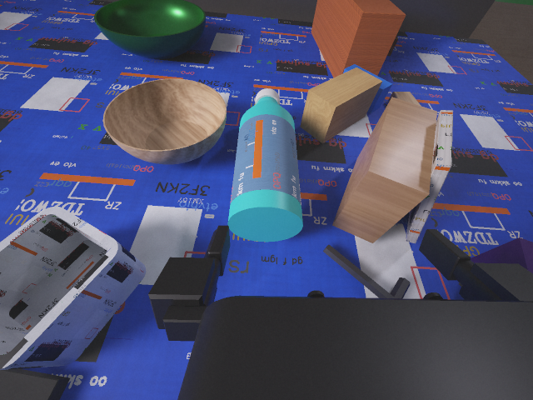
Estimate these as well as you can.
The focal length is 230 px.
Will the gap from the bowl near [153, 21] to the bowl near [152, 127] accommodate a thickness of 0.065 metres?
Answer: yes
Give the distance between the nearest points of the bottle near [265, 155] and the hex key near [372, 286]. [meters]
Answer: approximately 0.030 metres
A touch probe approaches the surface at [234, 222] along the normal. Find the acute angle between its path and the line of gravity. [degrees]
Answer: approximately 90 deg
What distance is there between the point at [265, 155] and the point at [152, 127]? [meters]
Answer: approximately 0.170 metres
